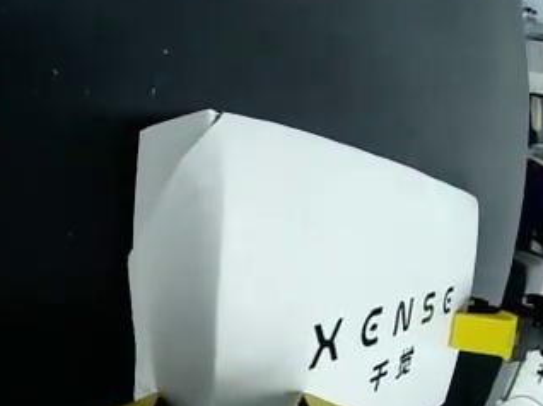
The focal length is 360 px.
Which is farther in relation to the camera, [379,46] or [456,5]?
[456,5]

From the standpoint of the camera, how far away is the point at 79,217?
0.096 meters

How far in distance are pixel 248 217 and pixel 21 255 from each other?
0.066 meters

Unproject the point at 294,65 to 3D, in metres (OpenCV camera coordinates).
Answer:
(0.011, -0.058, 0.145)

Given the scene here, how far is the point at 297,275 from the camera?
9.8 cm

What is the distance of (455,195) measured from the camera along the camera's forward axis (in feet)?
0.615

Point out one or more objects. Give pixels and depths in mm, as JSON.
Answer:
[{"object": "white box", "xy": [297, 277], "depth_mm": 98}]

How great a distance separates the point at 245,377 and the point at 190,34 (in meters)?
0.110

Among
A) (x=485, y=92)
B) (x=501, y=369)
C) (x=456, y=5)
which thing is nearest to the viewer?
(x=456, y=5)

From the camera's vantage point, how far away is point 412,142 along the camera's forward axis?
21.8cm

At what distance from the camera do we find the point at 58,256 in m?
0.092

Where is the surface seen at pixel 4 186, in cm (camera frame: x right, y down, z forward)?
(-7.2, -0.8, 8.0)

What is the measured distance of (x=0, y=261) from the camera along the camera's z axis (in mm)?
80

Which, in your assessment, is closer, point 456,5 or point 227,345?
point 227,345

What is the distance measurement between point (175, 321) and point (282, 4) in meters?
0.130

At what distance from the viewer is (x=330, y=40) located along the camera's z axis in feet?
0.518

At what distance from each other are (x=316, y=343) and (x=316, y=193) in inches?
1.81

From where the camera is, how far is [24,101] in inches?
3.19
